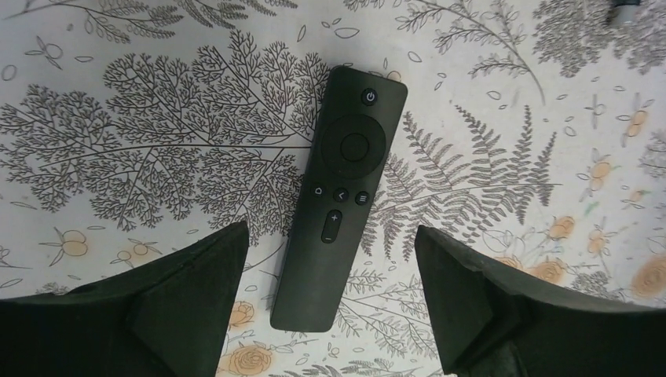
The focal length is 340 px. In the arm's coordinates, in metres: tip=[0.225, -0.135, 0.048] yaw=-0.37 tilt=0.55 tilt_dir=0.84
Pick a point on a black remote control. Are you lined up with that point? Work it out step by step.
Black remote control: pixel (364, 97)
Going straight down, the gripper lands at: (319, 211)
Gap right in the image ≈ 0.021 m
Gap up in the image ≈ 0.056 m
Image right, in the arm's axes = (cos(yaw), sin(yaw)) = (cos(-0.37), sin(-0.37)) = (0.932, -0.362)
Image up, in the arm's axes = (-sin(yaw), cos(yaw)) = (0.362, 0.932)
Move = gap right × image right + gap up × image up = 0.021 × (0.932, -0.362) + 0.056 × (0.362, 0.932) = (0.040, 0.045) m
Target = tip + move = (0.225, -0.135) + (0.040, 0.045) = (0.265, -0.090) m
Length of the move = √(0.040² + 0.045²) = 0.060 m
Lined up (within 0.02 m)? 0.060 ≥ 0.02, so no
